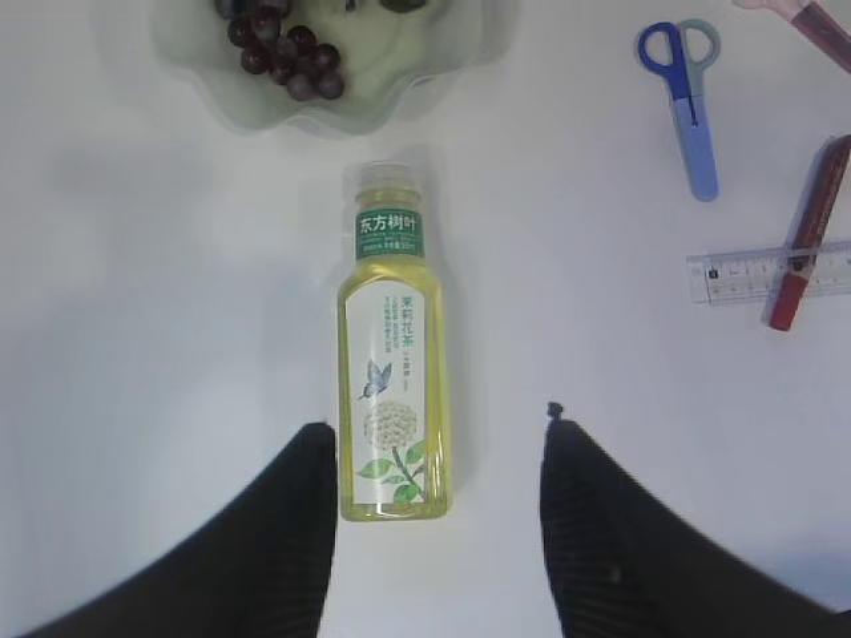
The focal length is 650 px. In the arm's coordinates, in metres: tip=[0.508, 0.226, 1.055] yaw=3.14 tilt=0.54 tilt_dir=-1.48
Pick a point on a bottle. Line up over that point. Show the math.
Bottle: pixel (394, 392)
Going straight down, the gripper lands at: (458, 429)
Offset right in the picture ~ -0.034 m
Offset up in the picture ~ 0.021 m
Picture right, in the arm's axes = (cos(yaw), sin(yaw)) = (cos(3.14), sin(3.14)) = (-1.000, 0.002)
Picture up, in the arm's axes = (-sin(yaw), cos(yaw)) = (-0.002, -1.000)
Move = offset right * picture right + offset up * picture up = -0.034 * (-1.000, 0.002) + 0.021 * (-0.002, -1.000) = (0.034, -0.021) m
New position = tip + move = (0.508, 0.226) + (0.034, -0.021) = (0.542, 0.205) m
Distance to move = sqrt(0.034**2 + (-0.021)**2) = 0.040 m
Lined up already (within 0.02 m)? 0.040 >= 0.02, so no
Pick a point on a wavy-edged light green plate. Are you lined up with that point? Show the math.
Wavy-edged light green plate: pixel (391, 49)
Going straight down, the gripper lands at: (458, 429)
Offset right in the picture ~ -0.045 m
Offset up in the picture ~ 0.255 m
Picture right, in the arm's axes = (cos(yaw), sin(yaw)) = (cos(3.14), sin(3.14)) = (-1.000, 0.002)
Picture up, in the arm's axes = (-sin(yaw), cos(yaw)) = (-0.002, -1.000)
Move = offset right * picture right + offset up * picture up = -0.045 * (-1.000, 0.002) + 0.255 * (-0.002, -1.000) = (0.044, -0.255) m
New position = tip + move = (0.508, 0.226) + (0.044, -0.255) = (0.552, -0.029) m
Distance to move = sqrt(0.044**2 + (-0.255)**2) = 0.259 m
Lined up (within 0.02 m)? 0.259 >= 0.02, so no
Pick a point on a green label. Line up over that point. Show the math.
Green label: pixel (388, 231)
Going straight down, the gripper lands at: (458, 429)
Offset right in the picture ~ -0.040 m
Offset up in the picture ~ 0.114 m
Picture right, in the arm's axes = (cos(yaw), sin(yaw)) = (cos(3.14), sin(3.14)) = (-1.000, 0.002)
Picture up, in the arm's axes = (-sin(yaw), cos(yaw)) = (-0.002, -1.000)
Move = offset right * picture right + offset up * picture up = -0.040 * (-1.000, 0.002) + 0.114 * (-0.002, -1.000) = (0.040, -0.114) m
New position = tip + move = (0.508, 0.226) + (0.040, -0.114) = (0.548, 0.112) m
Distance to move = sqrt(0.040**2 + (-0.114)**2) = 0.121 m
Lined up already (within 0.02 m)? 0.121 >= 0.02, so no
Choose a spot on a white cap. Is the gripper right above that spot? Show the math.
White cap: pixel (379, 176)
Going straight down, the gripper lands at: (458, 429)
Offset right in the picture ~ -0.046 m
Offset up in the picture ~ 0.150 m
Picture right, in the arm's axes = (cos(yaw), sin(yaw)) = (cos(3.14), sin(3.14)) = (-1.000, 0.002)
Picture up, in the arm's axes = (-sin(yaw), cos(yaw)) = (-0.002, -1.000)
Move = offset right * picture right + offset up * picture up = -0.046 * (-1.000, 0.002) + 0.150 * (-0.002, -1.000) = (0.046, -0.150) m
New position = tip + move = (0.508, 0.226) + (0.046, -0.150) = (0.554, 0.076) m
Distance to move = sqrt(0.046**2 + (-0.150)**2) = 0.157 m
Lined up (within 0.02 m)? 0.157 >= 0.02, so no
